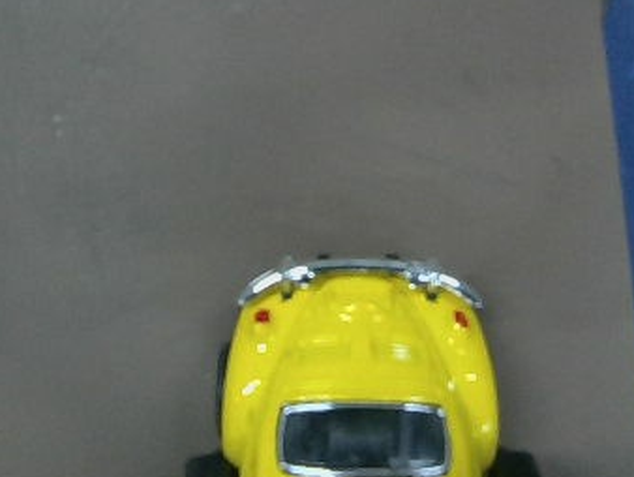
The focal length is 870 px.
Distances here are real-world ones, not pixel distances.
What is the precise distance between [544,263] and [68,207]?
87mm

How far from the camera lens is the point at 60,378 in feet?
0.535

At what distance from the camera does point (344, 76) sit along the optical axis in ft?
0.495

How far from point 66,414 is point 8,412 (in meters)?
0.011

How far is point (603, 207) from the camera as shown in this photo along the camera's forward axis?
0.508 ft

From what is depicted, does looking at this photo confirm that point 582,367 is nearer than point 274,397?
No

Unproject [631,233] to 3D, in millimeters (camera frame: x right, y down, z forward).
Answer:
(56, -1, 156)

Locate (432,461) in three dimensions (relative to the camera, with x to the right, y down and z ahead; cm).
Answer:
(1.7, 3.3, 13.0)

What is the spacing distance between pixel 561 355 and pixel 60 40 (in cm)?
10.6

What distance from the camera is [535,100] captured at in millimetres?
151

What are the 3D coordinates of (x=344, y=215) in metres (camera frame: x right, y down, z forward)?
(0.005, -0.004, 0.156)

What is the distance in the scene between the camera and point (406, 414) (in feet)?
0.431

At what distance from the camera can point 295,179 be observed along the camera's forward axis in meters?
0.155

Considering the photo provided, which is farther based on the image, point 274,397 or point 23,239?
point 23,239

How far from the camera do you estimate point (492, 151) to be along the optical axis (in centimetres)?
15.3

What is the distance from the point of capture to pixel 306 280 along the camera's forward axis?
0.488 ft

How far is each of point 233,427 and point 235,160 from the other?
46mm

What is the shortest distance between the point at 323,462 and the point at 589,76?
79mm

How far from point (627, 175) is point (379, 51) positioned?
4.9 cm

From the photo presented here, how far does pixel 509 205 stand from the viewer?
15.5cm
